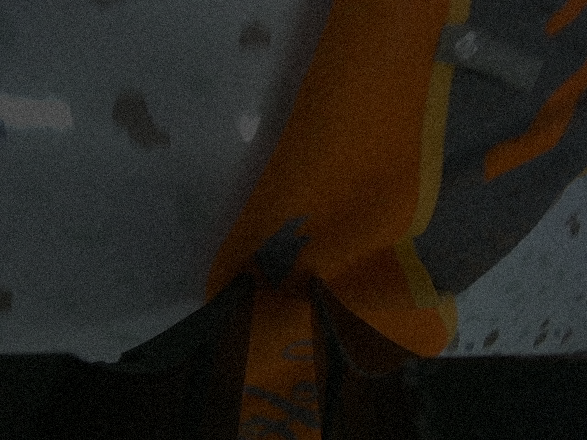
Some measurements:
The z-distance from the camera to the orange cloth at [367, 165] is 13 cm.
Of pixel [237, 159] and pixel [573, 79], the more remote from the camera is pixel [573, 79].
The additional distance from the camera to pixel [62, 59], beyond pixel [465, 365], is 6 cm.
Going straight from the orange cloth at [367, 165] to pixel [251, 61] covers 5 cm.
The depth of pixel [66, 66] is 9 cm.
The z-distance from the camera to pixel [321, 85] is 12 cm.
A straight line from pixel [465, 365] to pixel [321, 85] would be 10 cm long.
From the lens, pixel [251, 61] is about 11 cm away.
